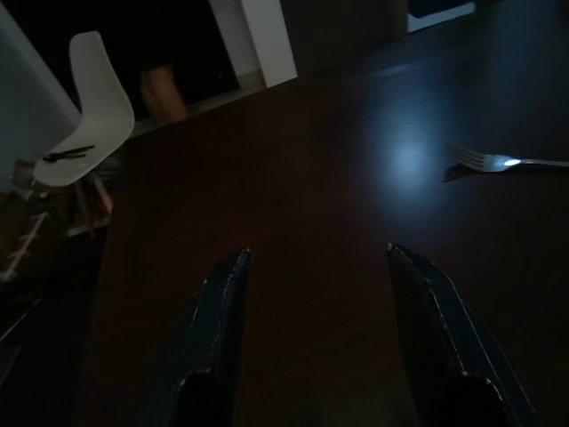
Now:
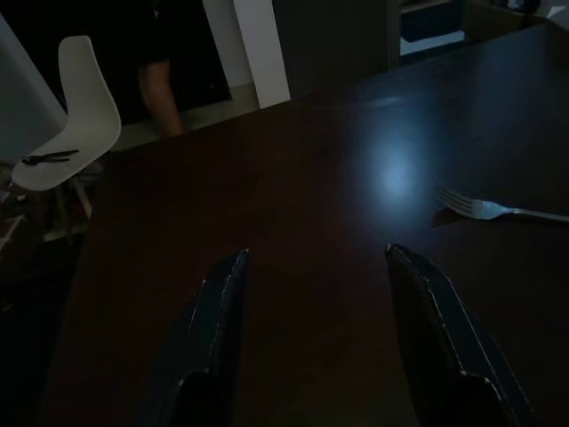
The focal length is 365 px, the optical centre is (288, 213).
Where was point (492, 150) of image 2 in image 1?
[502, 108]
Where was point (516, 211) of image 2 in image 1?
[529, 161]
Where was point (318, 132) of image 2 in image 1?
[328, 103]
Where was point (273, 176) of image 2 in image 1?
[285, 148]
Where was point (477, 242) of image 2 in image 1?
[489, 194]
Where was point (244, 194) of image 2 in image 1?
[258, 166]
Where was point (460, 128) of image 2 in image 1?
[469, 89]
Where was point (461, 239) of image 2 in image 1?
[473, 193]
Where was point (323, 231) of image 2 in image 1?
[336, 195]
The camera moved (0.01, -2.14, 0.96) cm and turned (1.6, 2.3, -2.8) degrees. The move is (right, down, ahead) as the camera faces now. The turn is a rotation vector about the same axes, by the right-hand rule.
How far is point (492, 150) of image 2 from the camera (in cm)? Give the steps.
In image 1: (502, 108)
Lens distortion: small
Corrected for the turn = (502, 108) rotated by (-1.6, -2.3, 2.8) degrees = (486, 131)
Disparity in y = 131 - 150 = -19 px
Pixels from centre = 131 - 213 = -82 px
Depth = (focal length * move down - pixels from centre * move ahead) / disparity = (365 * (-2.14) - (-82) * 0.96) / (-19) = (-781.1 - (-78.72)) / (-19) = -702.38 / (-19) = 37.0 cm
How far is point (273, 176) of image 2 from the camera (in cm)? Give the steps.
In image 1: (285, 148)
Lens distortion: small
Corrected for the turn = (285, 148) rotated by (-1.6, -2.3, 2.8) degrees = (273, 158)
Disparity in y = 158 - 176 = -18 px
Pixels from centre = 158 - 213 = -55 px
Depth = (focal length * move down - pixels from centre * move ahead) / disparity = (365 * (-2.14) - (-55) * 0.96) / (-18) = (-781.1 - (-52.8)) / (-18) = -728.3 / (-18) = 40.5 cm
